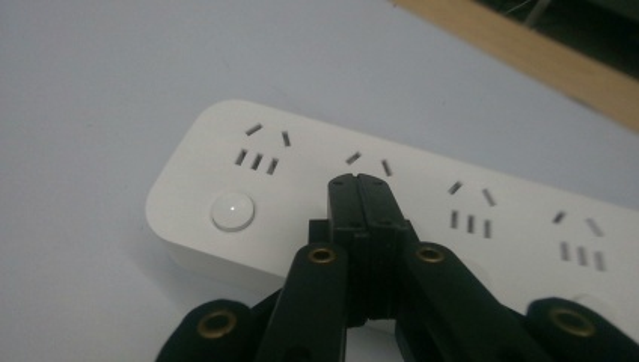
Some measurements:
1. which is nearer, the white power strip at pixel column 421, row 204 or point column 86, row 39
the white power strip at pixel column 421, row 204
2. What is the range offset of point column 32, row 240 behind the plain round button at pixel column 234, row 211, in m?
about 0.021 meters
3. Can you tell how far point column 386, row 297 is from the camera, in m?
about 0.077 meters
